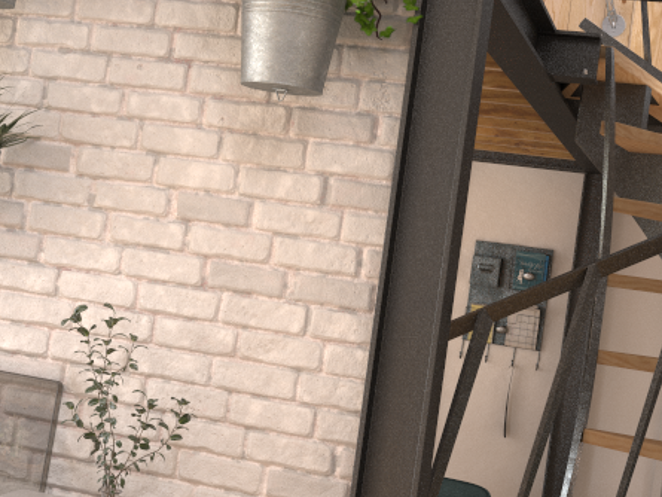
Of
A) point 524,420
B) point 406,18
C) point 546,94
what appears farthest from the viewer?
point 524,420

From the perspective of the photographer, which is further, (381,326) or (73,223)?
(73,223)

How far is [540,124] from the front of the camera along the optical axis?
5770 millimetres

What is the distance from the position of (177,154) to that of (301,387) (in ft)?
1.94

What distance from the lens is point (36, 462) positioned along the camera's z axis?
9.79ft

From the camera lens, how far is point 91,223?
9.83ft

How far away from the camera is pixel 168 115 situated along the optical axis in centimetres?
295

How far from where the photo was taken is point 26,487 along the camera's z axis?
9.78ft

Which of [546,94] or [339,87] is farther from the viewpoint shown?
[546,94]

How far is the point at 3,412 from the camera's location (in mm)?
3017

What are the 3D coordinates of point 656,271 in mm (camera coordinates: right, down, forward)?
(1773, 124, 7274)

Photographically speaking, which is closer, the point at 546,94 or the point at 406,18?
the point at 406,18

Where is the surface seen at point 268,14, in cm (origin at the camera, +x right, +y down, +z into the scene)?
(-12, -47, 262)

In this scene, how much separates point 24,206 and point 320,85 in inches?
32.1

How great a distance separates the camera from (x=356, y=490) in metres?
2.72

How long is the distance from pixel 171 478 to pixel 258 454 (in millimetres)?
211

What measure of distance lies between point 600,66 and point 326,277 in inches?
67.2

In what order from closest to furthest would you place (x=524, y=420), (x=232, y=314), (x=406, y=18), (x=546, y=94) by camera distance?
(x=406, y=18) → (x=232, y=314) → (x=546, y=94) → (x=524, y=420)

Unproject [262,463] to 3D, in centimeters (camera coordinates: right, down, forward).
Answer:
(-15, 47, 287)

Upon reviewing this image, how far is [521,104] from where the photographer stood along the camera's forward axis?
194 inches

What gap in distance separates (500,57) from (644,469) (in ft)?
13.6

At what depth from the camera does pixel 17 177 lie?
3.05 metres

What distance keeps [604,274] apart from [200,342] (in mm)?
897
